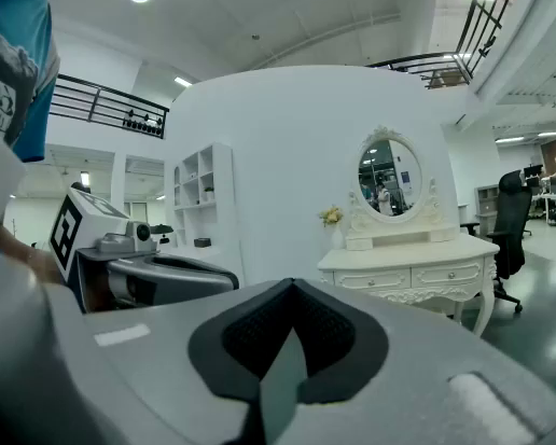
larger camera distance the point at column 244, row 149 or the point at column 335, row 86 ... the point at column 244, row 149
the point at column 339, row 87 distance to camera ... 1038 millimeters
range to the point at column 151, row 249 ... 168 millimeters
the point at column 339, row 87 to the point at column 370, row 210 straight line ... 1064 millimeters
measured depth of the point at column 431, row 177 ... 795 millimeters
